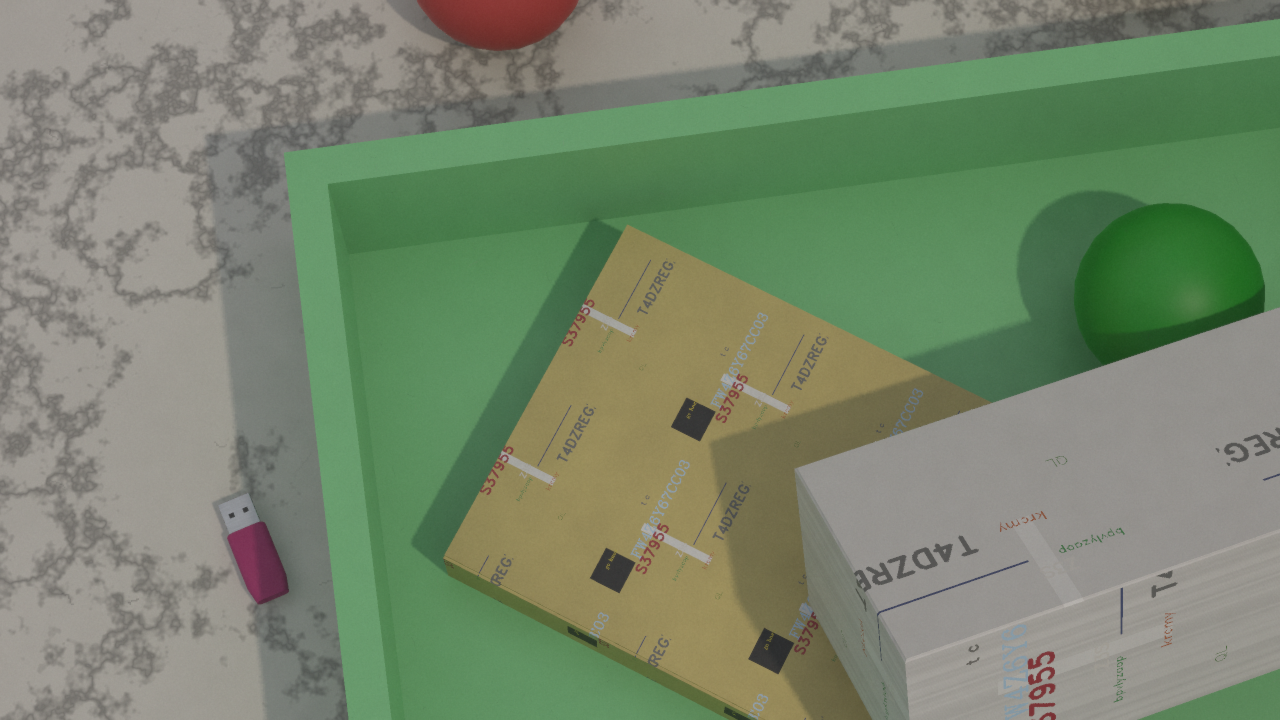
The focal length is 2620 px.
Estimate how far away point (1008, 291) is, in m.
0.97
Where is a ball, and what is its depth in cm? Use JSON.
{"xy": [1163, 280], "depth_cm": 89.9}
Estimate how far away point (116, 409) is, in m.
0.95
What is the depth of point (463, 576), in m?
0.92
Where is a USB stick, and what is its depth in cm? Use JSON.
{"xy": [254, 550], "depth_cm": 93.1}
